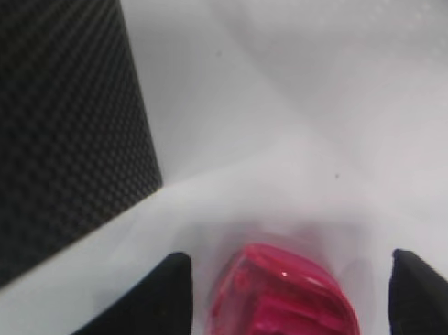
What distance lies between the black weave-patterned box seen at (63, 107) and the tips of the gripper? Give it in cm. About 7.4 cm.
